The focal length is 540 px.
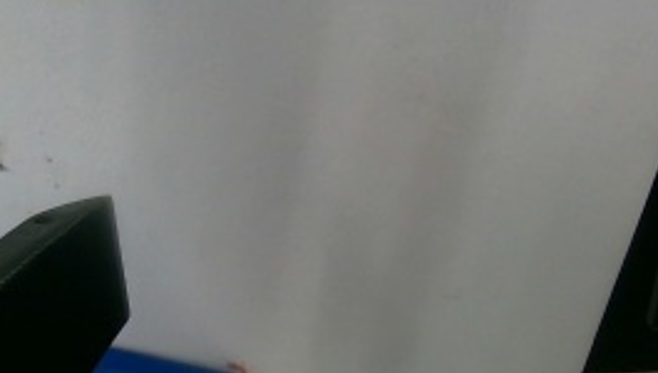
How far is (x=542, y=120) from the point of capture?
0.195 m

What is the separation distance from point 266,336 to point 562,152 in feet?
0.471

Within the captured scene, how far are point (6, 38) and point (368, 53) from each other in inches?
5.53

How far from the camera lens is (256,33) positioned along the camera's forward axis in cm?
19.8

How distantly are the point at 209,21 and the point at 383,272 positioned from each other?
0.388 ft

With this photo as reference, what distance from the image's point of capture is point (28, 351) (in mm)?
71

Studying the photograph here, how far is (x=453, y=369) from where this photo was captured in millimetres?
231

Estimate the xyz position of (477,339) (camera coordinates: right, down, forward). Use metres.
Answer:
(0.063, 0.064, 0.225)

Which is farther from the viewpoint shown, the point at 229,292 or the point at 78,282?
the point at 229,292

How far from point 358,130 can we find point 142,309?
12.7cm

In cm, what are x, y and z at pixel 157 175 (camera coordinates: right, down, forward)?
(-7.0, -0.4, 21.9)

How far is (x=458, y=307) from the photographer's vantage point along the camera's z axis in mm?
222

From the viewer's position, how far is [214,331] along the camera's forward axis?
23.9 centimetres

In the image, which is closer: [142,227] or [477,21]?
[477,21]

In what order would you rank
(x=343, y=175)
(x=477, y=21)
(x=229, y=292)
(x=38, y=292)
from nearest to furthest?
(x=38, y=292) → (x=477, y=21) → (x=343, y=175) → (x=229, y=292)

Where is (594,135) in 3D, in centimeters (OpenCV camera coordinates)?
(9.6, -1.8, 19.5)

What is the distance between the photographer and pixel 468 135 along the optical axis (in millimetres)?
200

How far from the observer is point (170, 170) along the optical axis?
21.8 centimetres

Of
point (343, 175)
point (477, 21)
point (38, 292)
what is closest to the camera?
point (38, 292)

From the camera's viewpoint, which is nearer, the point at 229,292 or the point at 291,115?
the point at 291,115

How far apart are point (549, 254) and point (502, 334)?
40 millimetres

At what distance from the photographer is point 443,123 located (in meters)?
0.200

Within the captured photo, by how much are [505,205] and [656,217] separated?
192 mm
